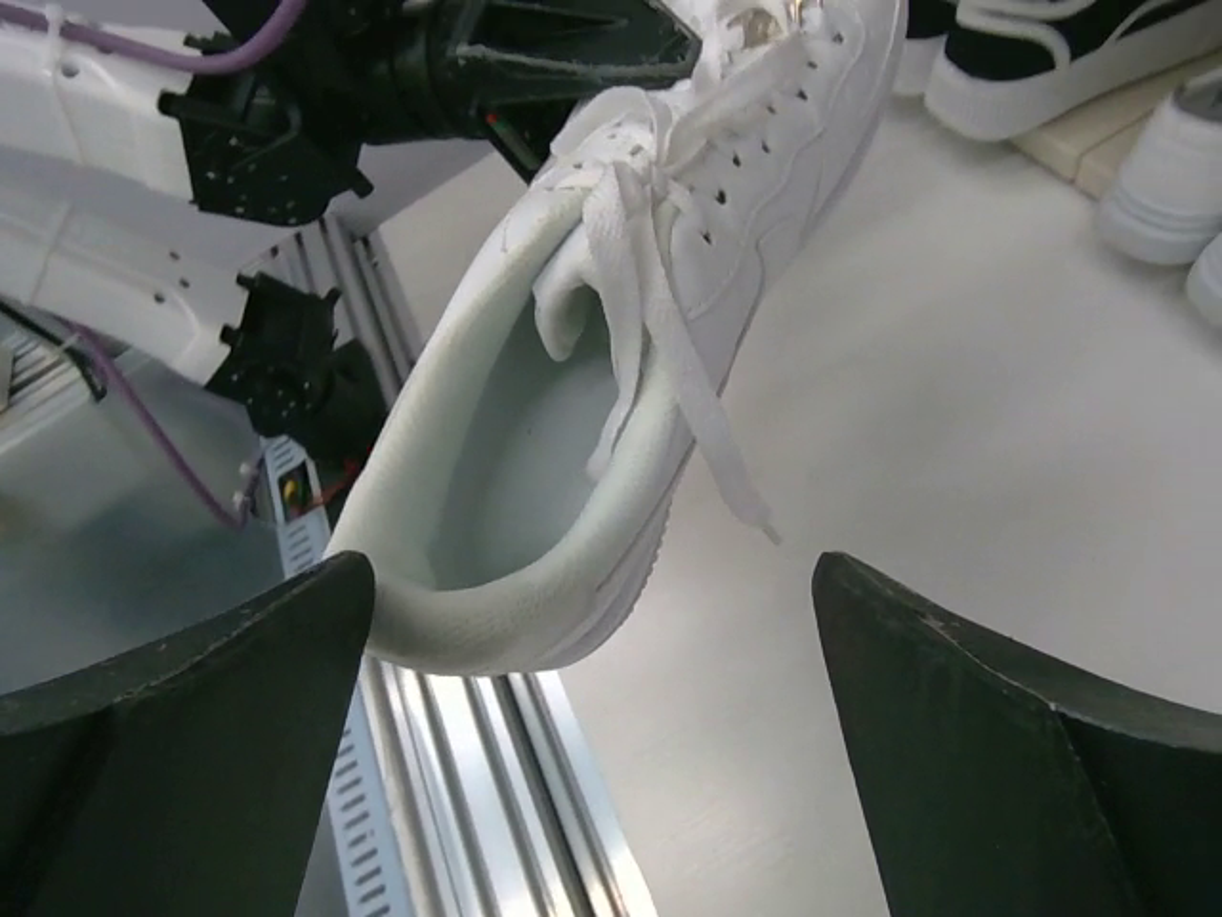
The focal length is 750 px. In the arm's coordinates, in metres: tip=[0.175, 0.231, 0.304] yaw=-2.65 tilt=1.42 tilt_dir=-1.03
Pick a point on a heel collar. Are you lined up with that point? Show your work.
Heel collar: pixel (478, 621)
Going straight down, the gripper lands at: (601, 577)
Offset right in the image: about -0.023 m
Offset up in the image: about -0.011 m
Image right, in the arm's axes = (cos(yaw), sin(yaw)) = (cos(-2.65), sin(-2.65)) = (-0.882, -0.472)
Image up, in the arm's axes = (-sin(yaw), cos(yaw)) = (0.472, -0.882)
Move = offset right * image right + offset up * image up = -0.023 * (-0.882, -0.472) + (-0.011) * (0.472, -0.882) = (0.015, 0.021) m
Goal = tip + move = (0.175, 0.231) + (0.015, 0.021) = (0.190, 0.252) m
Length of the move = sqrt(0.015^2 + 0.021^2) = 0.026 m
Lined up (within 0.02 m)? 0.026 >= 0.02, so no
